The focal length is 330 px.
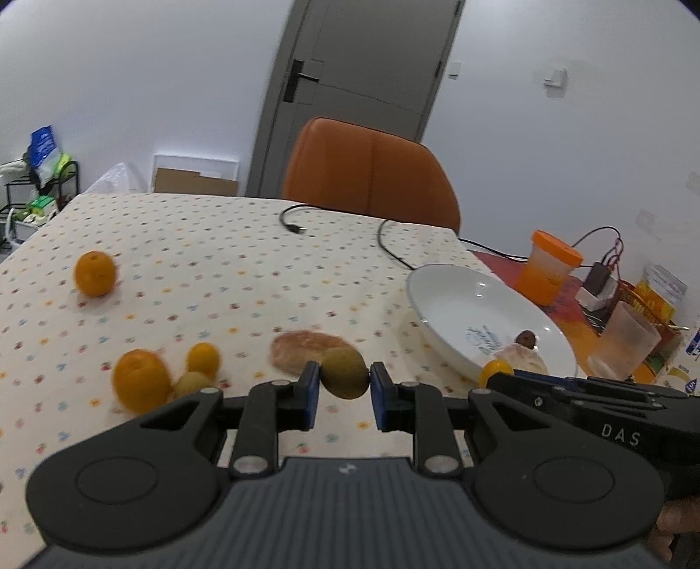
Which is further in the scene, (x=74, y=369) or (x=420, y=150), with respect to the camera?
(x=420, y=150)

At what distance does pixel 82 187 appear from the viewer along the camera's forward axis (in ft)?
4.152

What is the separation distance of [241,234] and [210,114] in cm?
135.3

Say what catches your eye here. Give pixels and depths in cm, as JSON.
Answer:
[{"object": "kiwi", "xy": [343, 372], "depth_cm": 14.2}, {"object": "table", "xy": [244, 258], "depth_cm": 34.2}]

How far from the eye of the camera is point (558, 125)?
0.843 m

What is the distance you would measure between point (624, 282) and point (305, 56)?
5.264ft

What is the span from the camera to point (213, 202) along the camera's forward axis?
454mm

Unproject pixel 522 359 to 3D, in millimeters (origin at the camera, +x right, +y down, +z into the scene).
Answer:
(171, 65, 282)

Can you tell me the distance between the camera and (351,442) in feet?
0.623

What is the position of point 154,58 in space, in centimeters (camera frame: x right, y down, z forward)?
(-93.8, -113.2, 105.9)

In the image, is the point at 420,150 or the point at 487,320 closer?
the point at 487,320

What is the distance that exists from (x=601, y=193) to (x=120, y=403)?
112.6 cm

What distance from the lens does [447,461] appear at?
6.1 centimetres

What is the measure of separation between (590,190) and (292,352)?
101.7 cm

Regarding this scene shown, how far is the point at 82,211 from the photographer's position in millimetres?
333

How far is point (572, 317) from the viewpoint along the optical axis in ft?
1.611

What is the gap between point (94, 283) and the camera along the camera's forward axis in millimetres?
211

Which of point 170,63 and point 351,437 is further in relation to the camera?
point 170,63
